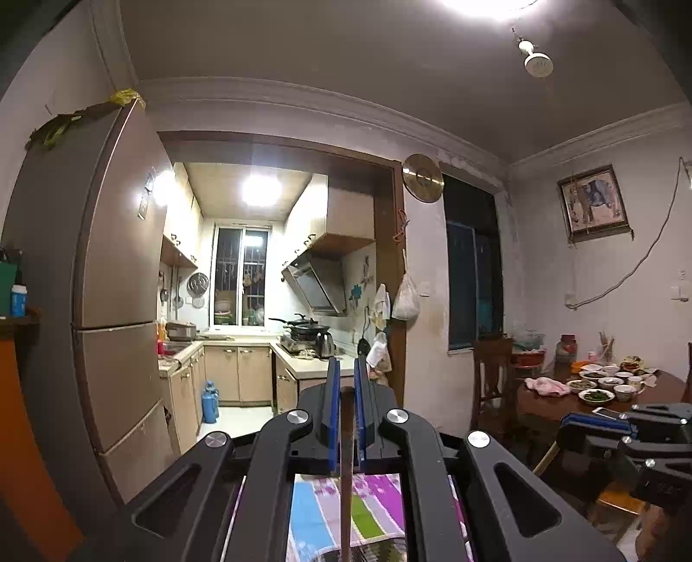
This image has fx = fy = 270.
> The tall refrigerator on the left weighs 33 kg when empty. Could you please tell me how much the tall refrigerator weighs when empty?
The refrigerator weighs 33 kg when empty.
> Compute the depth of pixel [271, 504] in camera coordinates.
0.04 meters
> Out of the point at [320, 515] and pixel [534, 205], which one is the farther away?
Pixel [534, 205]
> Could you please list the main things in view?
Fridge, kitchen cabinets, window, dining table, dishes, chair, framed picture, gripper
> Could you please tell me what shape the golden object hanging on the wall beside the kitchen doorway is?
Round, like a disc
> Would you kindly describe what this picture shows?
A wide-angle view from behind a black gripper shows a small lit kitchen through a doorway, with a tall fridge on the left and a dining table set with dishes on the right.
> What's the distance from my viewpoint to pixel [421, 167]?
1.63 meters
